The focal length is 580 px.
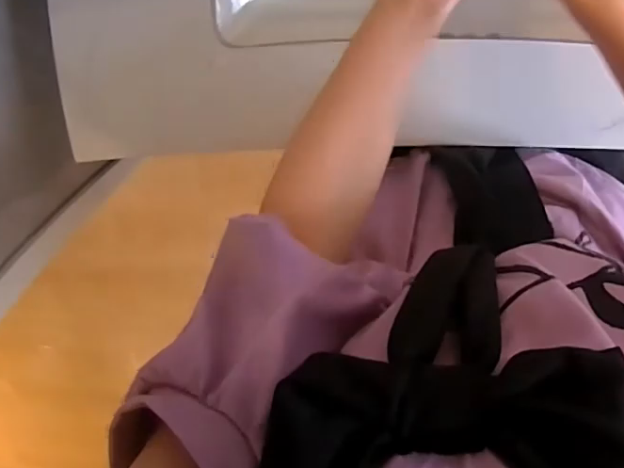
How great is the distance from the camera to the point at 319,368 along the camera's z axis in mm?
190

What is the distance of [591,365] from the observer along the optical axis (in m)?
0.185

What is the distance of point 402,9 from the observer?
361mm

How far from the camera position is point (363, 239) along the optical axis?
416mm

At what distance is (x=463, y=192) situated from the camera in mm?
412

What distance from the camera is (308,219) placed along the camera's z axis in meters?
0.352

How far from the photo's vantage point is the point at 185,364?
9.23 inches

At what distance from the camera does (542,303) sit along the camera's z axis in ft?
0.757

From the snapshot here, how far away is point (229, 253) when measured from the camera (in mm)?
335
